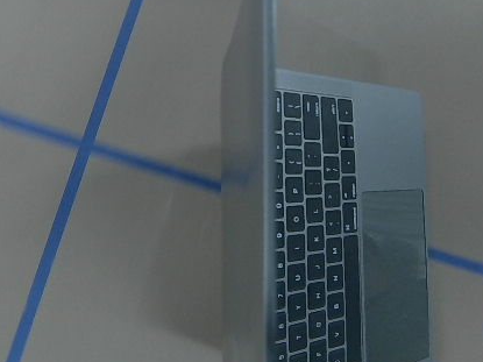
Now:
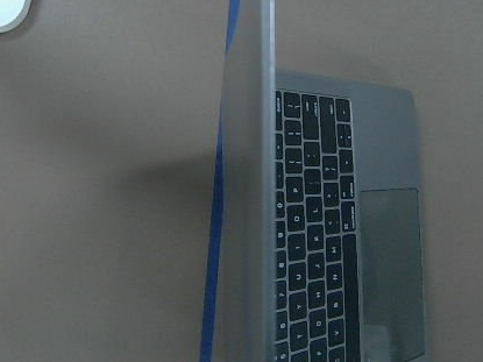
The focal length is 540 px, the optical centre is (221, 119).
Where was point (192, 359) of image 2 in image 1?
[88, 94]
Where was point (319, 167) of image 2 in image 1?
moved
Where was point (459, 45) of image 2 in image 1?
out of view
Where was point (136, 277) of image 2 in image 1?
[50, 5]
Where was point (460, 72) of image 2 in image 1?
out of view
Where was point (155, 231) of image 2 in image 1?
out of view
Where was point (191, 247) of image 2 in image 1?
out of view
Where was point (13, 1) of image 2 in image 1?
out of view
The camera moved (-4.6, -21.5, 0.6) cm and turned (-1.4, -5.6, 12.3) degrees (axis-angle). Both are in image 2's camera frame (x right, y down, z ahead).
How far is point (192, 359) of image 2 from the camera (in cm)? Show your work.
Match in image 1: (88, 94)
Lens distortion: small
With the camera's turn undone = (88, 94) rotated by (1.4, 5.6, -12.3) degrees = (139, 104)
Disparity in y = 104 - 359 = -255 px
Pixels from centre = 104 - 119 = -15 px
Depth = (focal length · move down - pixels from centre · move ahead) / disparity = (540 · (-21.5) - (-15) · 0.6) / (-255) = (-11610 - (-9)) / (-255) = -11601 / (-255) = 45.5 cm
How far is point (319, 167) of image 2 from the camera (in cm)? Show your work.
Match in image 1: it moved, so can't triangulate
Depth by eye ≈ 44.8 cm
